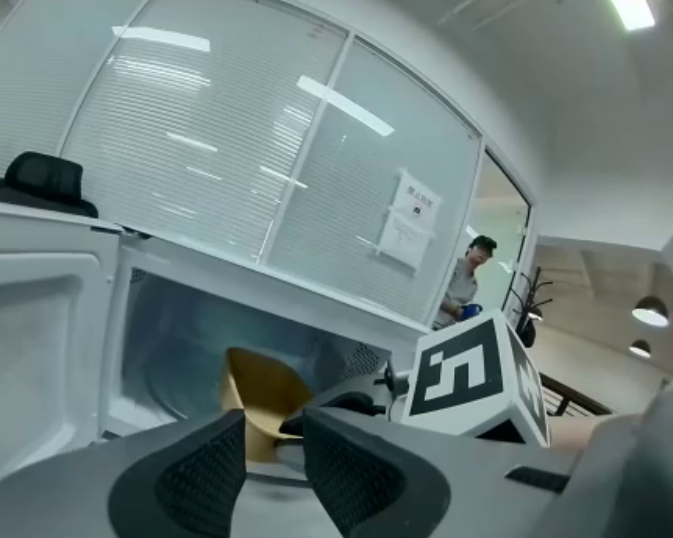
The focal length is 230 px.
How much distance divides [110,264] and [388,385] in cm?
24.2

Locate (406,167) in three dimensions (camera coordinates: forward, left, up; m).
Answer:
(1.257, -0.385, 0.537)

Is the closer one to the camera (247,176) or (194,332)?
(194,332)

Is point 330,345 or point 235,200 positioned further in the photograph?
point 235,200

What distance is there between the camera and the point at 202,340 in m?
0.391

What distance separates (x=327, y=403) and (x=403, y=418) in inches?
3.75

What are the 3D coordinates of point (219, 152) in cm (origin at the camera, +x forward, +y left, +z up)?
(85.8, 45.8, 50.5)

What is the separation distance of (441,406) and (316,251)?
1.007 meters

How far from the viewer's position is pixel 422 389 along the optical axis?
4.98 inches

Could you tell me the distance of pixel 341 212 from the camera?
1.122 meters

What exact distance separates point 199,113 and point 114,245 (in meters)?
1.008

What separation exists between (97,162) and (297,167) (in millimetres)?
871

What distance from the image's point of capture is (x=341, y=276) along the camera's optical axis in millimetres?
1161

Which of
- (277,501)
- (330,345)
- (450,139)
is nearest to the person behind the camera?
(277,501)

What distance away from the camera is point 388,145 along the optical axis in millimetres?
1197

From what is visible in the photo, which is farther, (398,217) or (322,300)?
(398,217)

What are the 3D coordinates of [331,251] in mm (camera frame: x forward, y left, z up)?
(1125, 21, 81)

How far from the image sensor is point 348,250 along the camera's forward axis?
116.2 cm

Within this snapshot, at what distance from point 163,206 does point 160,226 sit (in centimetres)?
8.6

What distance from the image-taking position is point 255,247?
97.1cm

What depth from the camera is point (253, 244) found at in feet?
3.170

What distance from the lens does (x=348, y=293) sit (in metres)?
1.192

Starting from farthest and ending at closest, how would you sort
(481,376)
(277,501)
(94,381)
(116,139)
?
(116,139)
(277,501)
(94,381)
(481,376)
